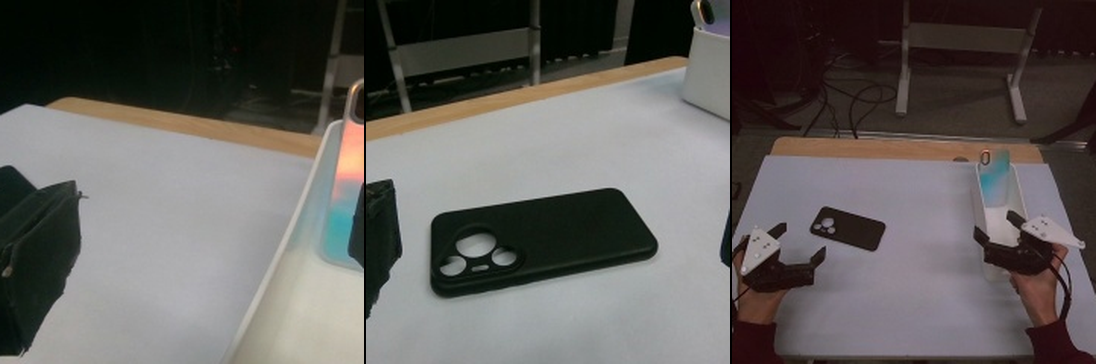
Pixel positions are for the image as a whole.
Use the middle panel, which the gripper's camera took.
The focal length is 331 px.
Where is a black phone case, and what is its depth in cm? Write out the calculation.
Position in the image: (539, 234)
Edges: (432, 258), (643, 220)
Span in the image = √((643 − 432)² + (258 − 220)²) = 214 px
Actual span ≈ 16.1 cm
Depth = focal length × actual span ÷ span in the image = 331 × 16.1 ÷ 214 = 24.9 cm
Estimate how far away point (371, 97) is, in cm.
192.9
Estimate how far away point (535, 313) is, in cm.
20.8
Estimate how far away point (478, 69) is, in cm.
222.4
